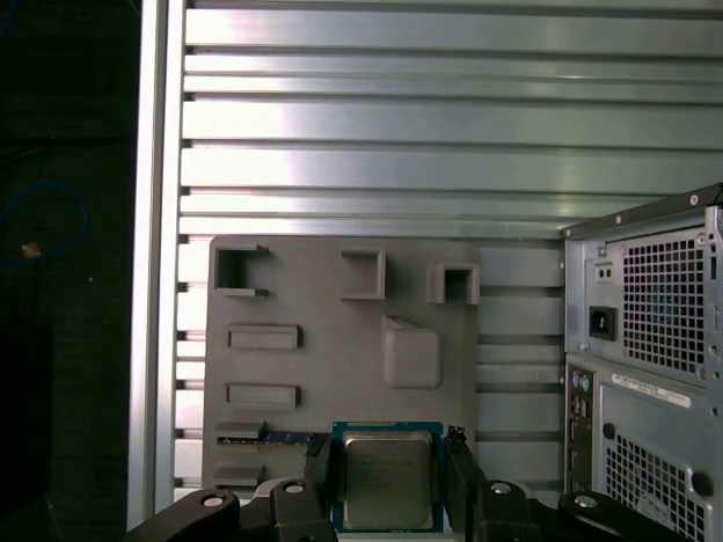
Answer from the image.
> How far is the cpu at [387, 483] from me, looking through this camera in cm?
Approximately 15.2 cm.
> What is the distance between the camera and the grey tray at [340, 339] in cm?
36.8 cm, roughly.
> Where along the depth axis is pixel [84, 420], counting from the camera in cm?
Around 118.9 cm.
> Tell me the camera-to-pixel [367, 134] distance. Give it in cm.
Pixel [367, 134] sits about 38.3 cm away.
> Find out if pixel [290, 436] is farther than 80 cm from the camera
No
